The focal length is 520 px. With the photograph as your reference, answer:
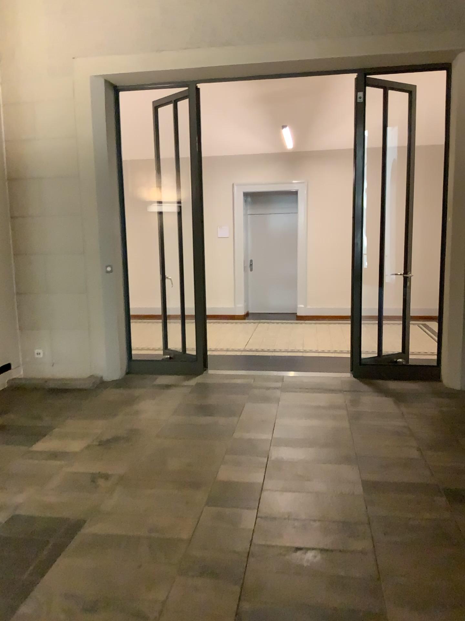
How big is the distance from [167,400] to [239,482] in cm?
173

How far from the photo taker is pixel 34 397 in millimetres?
4902

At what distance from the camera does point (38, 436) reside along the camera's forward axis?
13.1ft

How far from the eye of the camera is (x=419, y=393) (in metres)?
4.78

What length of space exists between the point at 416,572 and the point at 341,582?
0.35m

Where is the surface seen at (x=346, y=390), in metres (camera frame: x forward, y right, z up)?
(4.94, 1.10, -0.83)

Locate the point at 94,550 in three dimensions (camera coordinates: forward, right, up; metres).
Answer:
(2.55, -0.68, -1.22)

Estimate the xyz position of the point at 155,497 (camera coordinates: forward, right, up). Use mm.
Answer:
(3039, -451, -1140)

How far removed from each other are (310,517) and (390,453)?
1.01 meters

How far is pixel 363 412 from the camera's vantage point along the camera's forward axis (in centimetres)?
434

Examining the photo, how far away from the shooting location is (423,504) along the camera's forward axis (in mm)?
2871

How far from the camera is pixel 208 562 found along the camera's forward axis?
243 cm

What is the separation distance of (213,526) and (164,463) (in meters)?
0.85

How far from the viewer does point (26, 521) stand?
9.25 feet

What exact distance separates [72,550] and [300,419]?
84.8 inches

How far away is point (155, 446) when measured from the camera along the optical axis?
3762 mm

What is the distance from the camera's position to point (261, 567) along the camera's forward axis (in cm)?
238
